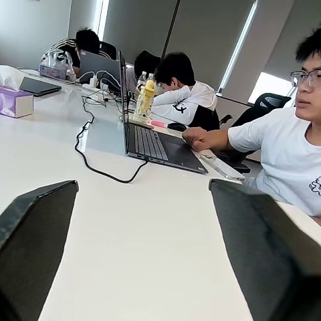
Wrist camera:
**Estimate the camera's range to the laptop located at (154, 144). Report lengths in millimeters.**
Roughly 713 mm.

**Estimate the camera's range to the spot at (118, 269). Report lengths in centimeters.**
Roughly 23.1 cm.

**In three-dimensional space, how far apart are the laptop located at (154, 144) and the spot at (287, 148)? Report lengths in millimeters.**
Roughly 463 mm.

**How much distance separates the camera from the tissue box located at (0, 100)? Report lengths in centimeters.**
Roughly 54.5 cm.

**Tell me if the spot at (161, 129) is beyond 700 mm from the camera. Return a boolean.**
True

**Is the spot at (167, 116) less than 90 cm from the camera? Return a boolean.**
False

